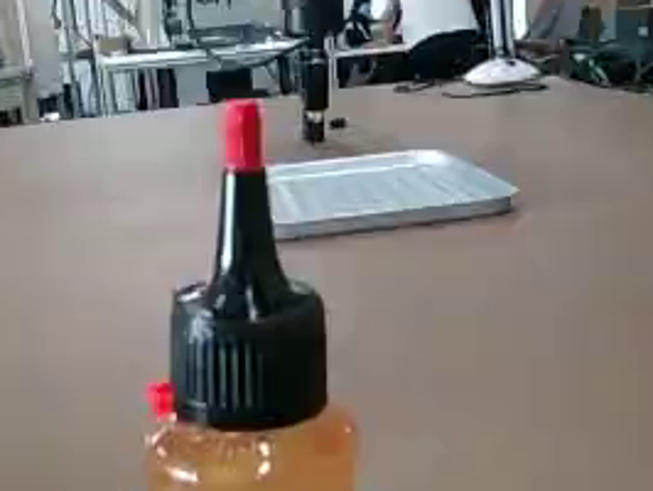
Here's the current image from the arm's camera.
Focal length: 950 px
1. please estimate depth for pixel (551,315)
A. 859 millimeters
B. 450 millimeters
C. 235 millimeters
B
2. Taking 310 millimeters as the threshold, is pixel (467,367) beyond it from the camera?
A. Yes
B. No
A
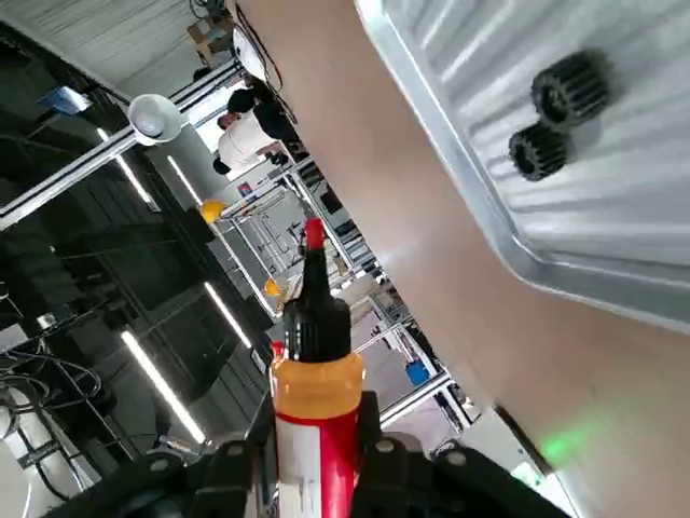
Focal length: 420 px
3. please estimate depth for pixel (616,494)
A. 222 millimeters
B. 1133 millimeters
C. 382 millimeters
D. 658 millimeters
C
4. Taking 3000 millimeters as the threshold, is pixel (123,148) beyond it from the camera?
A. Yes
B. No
B
